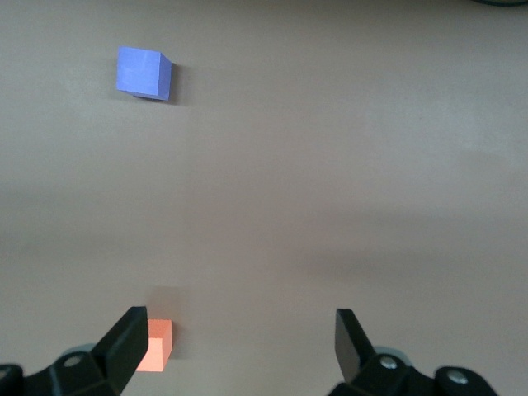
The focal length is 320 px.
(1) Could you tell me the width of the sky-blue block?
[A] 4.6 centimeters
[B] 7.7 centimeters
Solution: [B]
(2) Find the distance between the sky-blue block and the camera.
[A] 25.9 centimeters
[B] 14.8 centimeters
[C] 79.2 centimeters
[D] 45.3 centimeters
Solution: [D]
